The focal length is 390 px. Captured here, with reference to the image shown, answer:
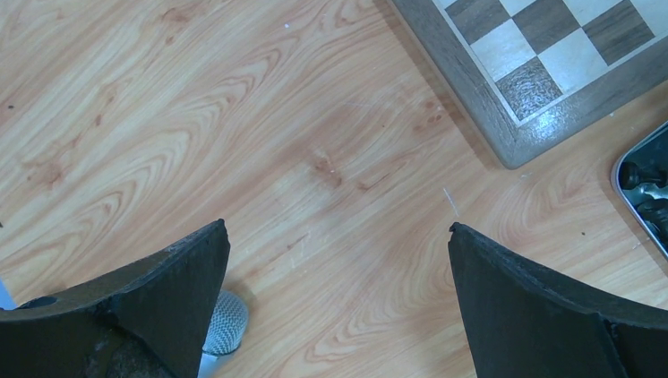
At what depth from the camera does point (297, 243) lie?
1.015 feet

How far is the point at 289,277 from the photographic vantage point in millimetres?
312

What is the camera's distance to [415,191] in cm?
28.8

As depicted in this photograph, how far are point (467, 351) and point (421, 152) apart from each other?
0.152m

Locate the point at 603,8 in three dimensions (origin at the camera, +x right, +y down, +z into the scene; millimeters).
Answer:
(167, -112, 234)

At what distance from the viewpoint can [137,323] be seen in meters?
0.083

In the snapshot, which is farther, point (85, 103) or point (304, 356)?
point (85, 103)

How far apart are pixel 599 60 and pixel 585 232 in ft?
0.378

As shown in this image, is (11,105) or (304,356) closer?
(304,356)

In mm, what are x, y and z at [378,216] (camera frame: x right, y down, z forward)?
(34, 21, 295)

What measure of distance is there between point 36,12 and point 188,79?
0.164m

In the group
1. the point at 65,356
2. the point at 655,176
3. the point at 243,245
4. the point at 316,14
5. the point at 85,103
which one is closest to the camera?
the point at 65,356

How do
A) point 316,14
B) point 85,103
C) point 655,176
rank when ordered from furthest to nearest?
point 85,103 → point 316,14 → point 655,176

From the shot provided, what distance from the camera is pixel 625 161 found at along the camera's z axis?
0.252m

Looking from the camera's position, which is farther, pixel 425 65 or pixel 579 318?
pixel 425 65

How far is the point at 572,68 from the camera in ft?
0.785

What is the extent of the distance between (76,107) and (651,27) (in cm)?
44.0

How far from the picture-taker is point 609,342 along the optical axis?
2.40 inches

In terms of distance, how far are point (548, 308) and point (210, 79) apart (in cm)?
30.2

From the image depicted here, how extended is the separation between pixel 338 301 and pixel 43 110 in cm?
31.5

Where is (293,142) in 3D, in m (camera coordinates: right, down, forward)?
(-0.032, -0.036, 0.306)

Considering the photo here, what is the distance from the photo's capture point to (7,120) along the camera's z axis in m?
0.361

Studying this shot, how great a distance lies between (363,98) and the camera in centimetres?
29.3
